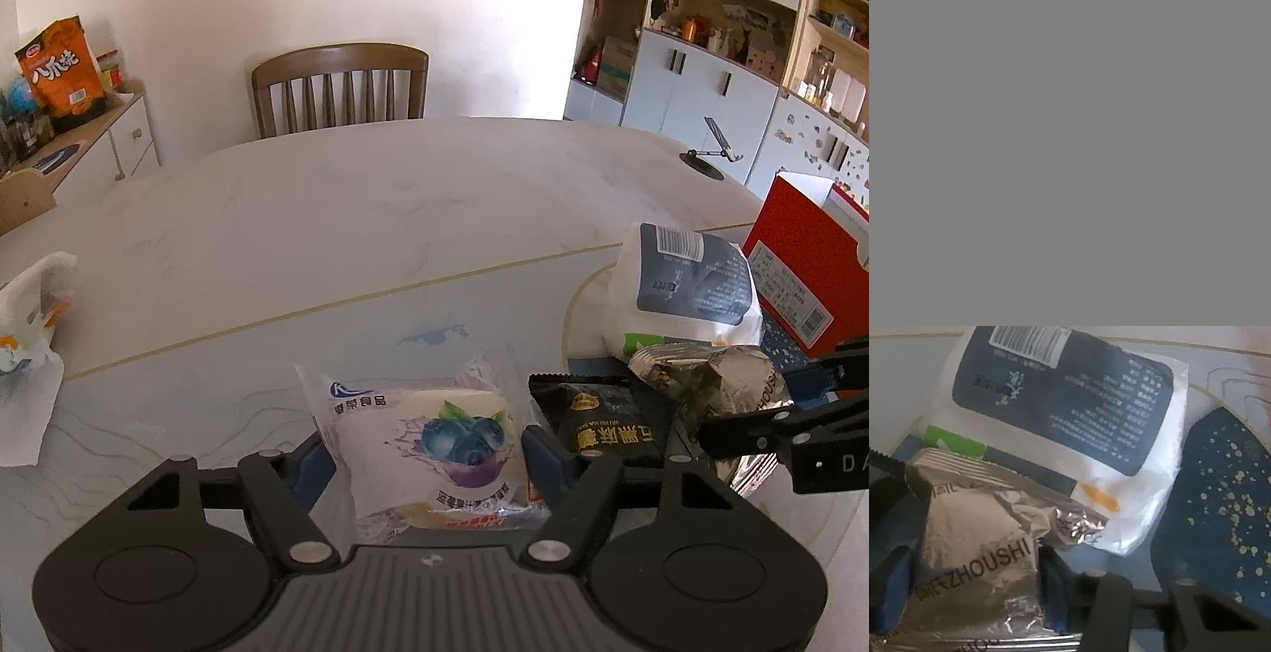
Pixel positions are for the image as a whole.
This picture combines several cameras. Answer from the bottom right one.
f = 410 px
Q1. Report the depth value at the silver foil snack packet @ (980, 557). Give it in mm. Roughly is fine. Leave out the unit.
A1. 124

Q2. Guess how far the blue speckled mat @ (1237, 496) is from the lens. Give it in mm. Roughly is fine. Leave out the unit.
A2. 222

Q3. What's the distance from my viewpoint to pixel (924, 391)? Give it in mm. Roughly is fine. Leave out the unit.
A3. 231

